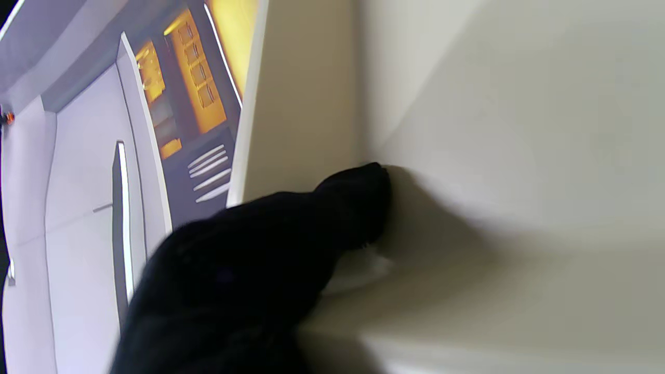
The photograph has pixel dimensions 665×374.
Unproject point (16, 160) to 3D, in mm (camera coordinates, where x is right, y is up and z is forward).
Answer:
(-775, 81, 706)

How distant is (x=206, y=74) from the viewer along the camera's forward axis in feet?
1.799

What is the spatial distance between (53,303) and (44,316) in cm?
2.9

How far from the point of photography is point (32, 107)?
0.724 metres

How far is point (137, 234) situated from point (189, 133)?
0.215m

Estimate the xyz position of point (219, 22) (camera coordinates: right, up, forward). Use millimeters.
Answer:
(-198, 332, 549)

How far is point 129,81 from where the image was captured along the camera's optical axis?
62.3 centimetres

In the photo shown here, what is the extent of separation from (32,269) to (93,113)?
0.356 meters

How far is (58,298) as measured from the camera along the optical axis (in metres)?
0.541

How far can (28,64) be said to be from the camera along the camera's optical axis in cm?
74.6

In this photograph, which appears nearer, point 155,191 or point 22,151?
point 155,191

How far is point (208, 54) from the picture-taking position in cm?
55.0

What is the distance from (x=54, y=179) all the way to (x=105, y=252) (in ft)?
0.878

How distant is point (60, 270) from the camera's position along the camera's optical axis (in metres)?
0.559

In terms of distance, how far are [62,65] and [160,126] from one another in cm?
39.0

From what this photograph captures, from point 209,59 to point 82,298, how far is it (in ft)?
1.681

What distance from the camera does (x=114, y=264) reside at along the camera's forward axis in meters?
0.530

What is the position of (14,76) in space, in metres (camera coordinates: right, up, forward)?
(-0.847, 0.321, 0.763)

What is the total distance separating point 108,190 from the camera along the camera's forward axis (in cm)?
58.2

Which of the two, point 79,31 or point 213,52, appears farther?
point 79,31

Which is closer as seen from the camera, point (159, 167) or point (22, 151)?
point (159, 167)
